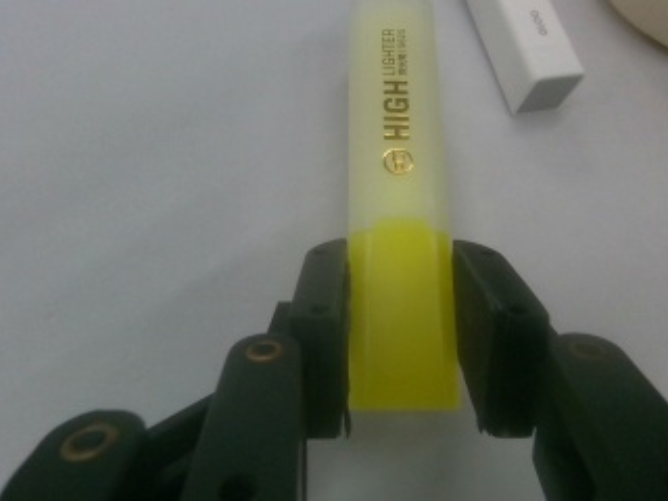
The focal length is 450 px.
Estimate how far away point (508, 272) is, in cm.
8.5
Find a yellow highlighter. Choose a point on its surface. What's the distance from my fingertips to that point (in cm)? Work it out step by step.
Where the fingertips would meet: pixel (395, 280), depth ≈ 11.4 cm
Yellow highlighter: pixel (401, 343), depth ≈ 8.2 cm
Ahead = object depth - fingertip depth = 8.2 - 11.4 = -3.2 cm
Right of the fingertips ≈ -0.2 cm
Down from the fingertips ≈ 0.9 cm
Distance = √(ahead² + right² + down²) = √((-3.2)² + (-0.2)² + 0.9²) = 3.3 cm
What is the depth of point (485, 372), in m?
0.076
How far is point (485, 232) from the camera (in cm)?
14.0
